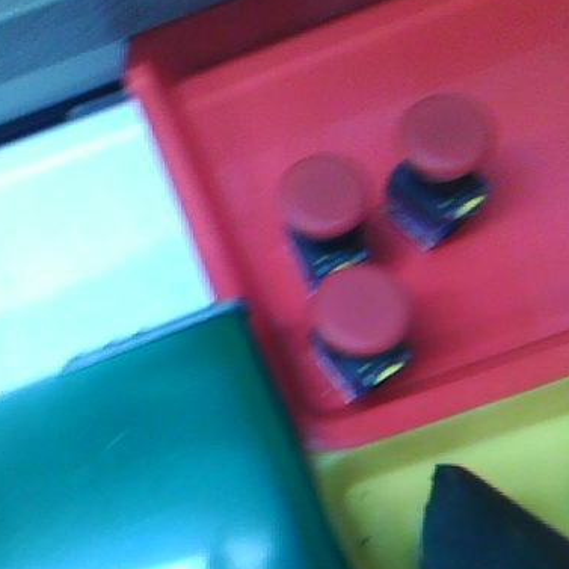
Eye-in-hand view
Is it a move to the right to line the TCP up with the red button at (361,308)? (Y/N)
Answer: Y
how far do I still have to push forward to be even with the red button at (361,308)
Answer: 17.3 centimeters
If the end effector travels 60 centimeters straight along where it's pointed, does it stop short of the red tray at (550,289)? (Y/N)
Answer: N
Which way is the red tray at (550,289) from the fingertips, left or right, and how far?
Answer: 16.8 centimeters right
